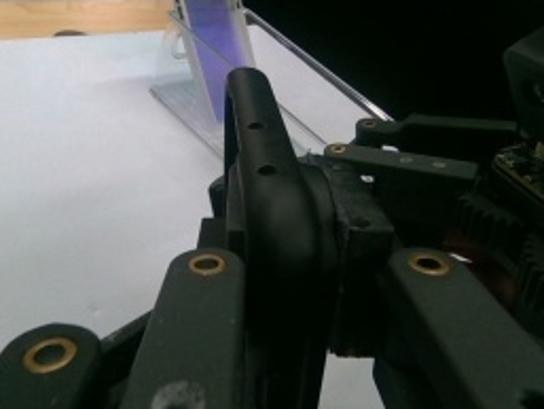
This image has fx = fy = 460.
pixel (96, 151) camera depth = 0.316 meters
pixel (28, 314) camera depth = 0.220 meters
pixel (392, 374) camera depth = 0.078 meters
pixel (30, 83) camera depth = 0.336 meters
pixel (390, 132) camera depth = 0.170 meters
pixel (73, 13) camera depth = 0.472 meters
